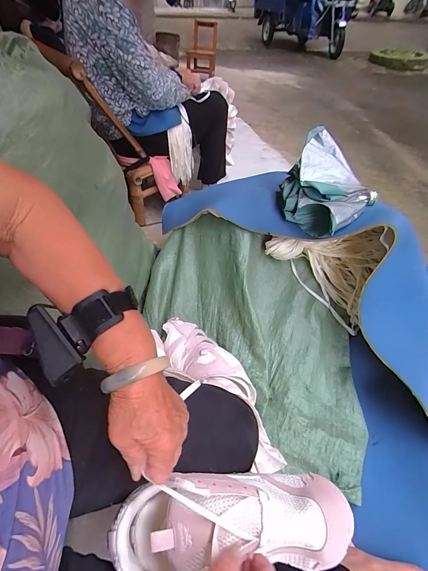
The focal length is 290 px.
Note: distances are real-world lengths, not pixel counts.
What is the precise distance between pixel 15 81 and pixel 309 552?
70.7cm

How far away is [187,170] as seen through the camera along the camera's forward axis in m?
1.20

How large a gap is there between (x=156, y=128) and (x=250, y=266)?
0.61 meters

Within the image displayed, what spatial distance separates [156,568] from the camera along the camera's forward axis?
12.21 inches

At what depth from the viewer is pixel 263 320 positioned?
82.0 centimetres

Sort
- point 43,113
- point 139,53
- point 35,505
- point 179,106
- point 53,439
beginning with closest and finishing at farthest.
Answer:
point 35,505
point 53,439
point 43,113
point 139,53
point 179,106

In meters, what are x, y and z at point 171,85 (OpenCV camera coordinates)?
(-0.141, -0.666, 0.956)

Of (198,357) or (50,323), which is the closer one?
(50,323)

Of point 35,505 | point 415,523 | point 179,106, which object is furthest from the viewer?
point 179,106

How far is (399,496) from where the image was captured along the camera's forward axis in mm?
604

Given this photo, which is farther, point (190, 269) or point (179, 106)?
point (179, 106)

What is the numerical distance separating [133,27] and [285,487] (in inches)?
42.91

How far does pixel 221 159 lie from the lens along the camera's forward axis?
1.32m

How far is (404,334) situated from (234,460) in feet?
2.40

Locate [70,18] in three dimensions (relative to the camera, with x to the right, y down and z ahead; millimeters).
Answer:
(-390, -727, 781)

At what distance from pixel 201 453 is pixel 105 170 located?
0.55 m

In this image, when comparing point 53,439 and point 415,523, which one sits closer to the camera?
point 53,439

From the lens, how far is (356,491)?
60.3cm

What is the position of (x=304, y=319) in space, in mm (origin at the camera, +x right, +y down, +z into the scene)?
(255, 95, 807)

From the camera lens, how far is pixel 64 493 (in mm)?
275

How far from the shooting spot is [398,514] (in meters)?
0.59

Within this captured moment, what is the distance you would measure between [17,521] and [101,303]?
0.570 ft

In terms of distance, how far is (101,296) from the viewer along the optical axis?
264 mm
